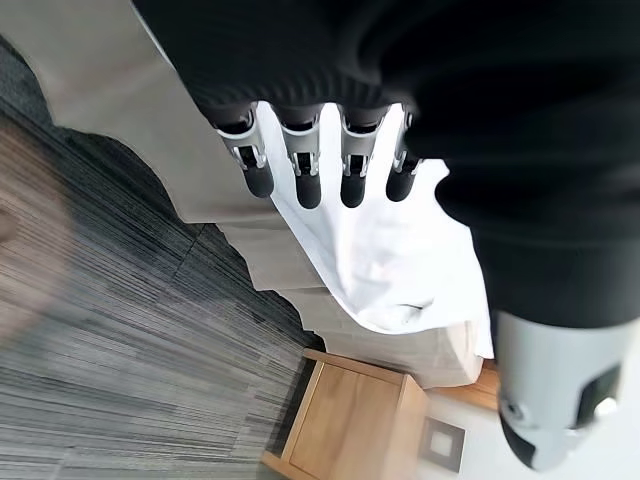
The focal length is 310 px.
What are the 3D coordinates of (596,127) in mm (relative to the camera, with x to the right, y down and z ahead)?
(41, -20, 47)

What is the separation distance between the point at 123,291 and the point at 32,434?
26.3cm

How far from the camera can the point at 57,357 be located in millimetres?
525

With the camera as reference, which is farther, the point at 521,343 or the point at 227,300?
the point at 227,300

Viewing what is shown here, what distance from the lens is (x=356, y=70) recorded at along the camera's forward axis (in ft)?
0.21

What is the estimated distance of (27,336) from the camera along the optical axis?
490 millimetres

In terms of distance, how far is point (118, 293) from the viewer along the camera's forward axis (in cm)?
58.9

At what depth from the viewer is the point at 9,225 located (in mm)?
457

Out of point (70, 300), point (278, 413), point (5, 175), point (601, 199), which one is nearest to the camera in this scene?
point (601, 199)

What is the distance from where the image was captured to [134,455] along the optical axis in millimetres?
666

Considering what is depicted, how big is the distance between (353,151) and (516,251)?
0.328ft

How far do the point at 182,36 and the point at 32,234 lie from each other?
1.943 ft

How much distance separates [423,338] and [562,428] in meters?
0.65

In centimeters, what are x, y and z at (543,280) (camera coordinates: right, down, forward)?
(4.2, 0.4, 6.2)

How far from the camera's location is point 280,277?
1.773 ft

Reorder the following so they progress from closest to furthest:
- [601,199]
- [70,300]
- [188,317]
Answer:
[601,199], [70,300], [188,317]

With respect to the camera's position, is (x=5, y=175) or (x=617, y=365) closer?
(x=617, y=365)

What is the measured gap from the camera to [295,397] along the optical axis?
1090 millimetres

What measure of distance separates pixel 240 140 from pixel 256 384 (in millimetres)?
924

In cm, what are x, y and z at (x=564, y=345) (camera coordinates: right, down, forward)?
(5.0, 1.8, 6.6)

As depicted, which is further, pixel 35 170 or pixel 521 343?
pixel 35 170

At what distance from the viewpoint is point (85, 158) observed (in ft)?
1.71

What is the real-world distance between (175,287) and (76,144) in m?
0.31
